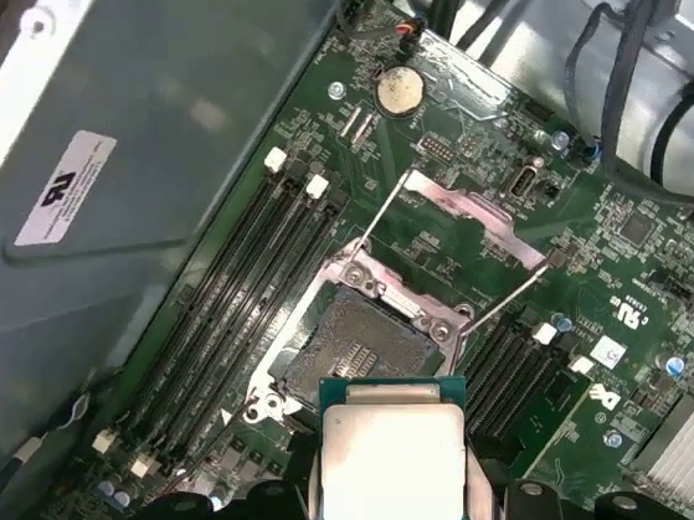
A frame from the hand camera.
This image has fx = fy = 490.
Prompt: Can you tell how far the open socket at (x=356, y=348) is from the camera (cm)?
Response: 22.7 cm

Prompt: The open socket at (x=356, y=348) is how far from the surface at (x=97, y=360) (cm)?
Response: 11.4 cm

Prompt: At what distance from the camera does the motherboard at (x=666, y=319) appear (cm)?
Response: 22.0 cm

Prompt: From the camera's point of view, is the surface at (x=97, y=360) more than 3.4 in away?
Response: yes

